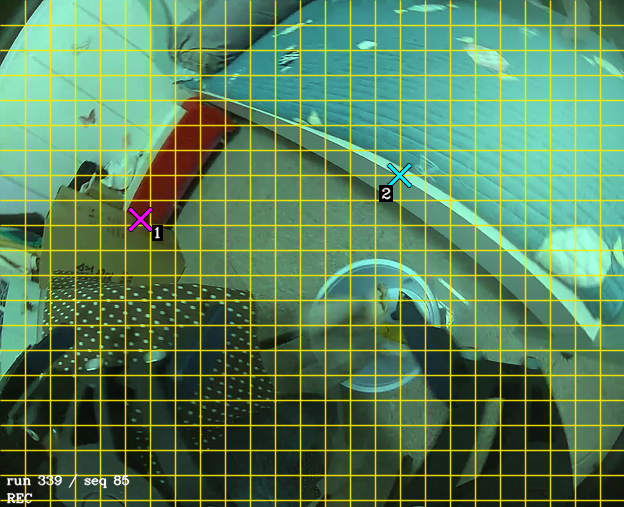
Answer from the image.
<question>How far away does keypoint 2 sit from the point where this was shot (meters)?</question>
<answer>Approx. 0.303m</answer>
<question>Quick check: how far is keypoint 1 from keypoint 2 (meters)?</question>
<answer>Approx. 1.425m</answer>
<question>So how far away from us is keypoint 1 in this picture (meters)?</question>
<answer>Approx. 1.154m</answer>
